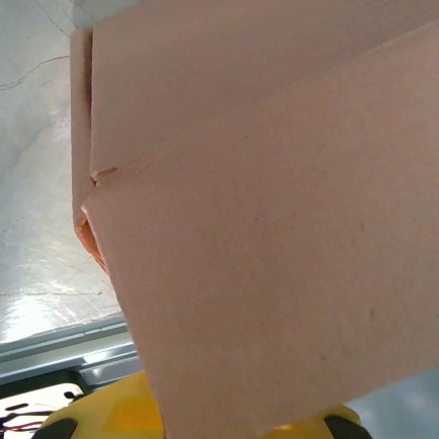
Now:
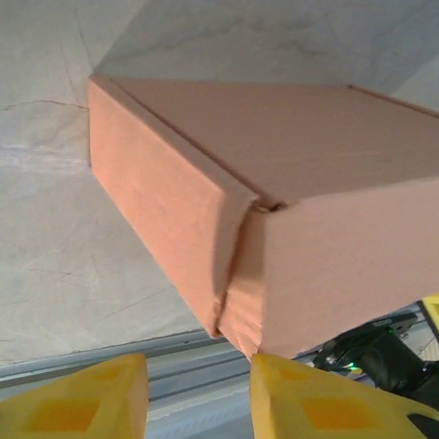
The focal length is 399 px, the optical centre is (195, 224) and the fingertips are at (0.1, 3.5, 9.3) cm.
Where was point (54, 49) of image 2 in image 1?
[25, 2]
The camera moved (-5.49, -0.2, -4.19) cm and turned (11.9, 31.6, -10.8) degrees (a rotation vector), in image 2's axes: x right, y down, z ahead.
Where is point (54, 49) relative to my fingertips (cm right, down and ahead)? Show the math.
Same point in image 1: (25, 2)
Lens distortion: small
With the camera's turn undone = (25, 2) rotated by (-11.9, -31.6, 10.8) degrees = (-240, -35)
Parallax in x = -240 - 54 = -294 px
Pixels from centre = -240 - 195 = -435 px
Depth = (focal length * move right - pixels from centre * move ahead) / parallax = (399 * (-5.49) - (-435) * (-4.19)) / (-294) = (-2190.51 - 1822.65) / (-294) = -4013.16 / (-294) = 13.7 cm
Right of the camera ~ -4.9 cm
Down from the camera ~ -6.1 cm
From the fingertips = (right, down, depth) - fingertips = (-4.9, -6.1, 13.7) - (0.1, 3.5, 9.3) = (-5.0, -9.6, 4.4) cm
Is that point where the fingertips would close? no
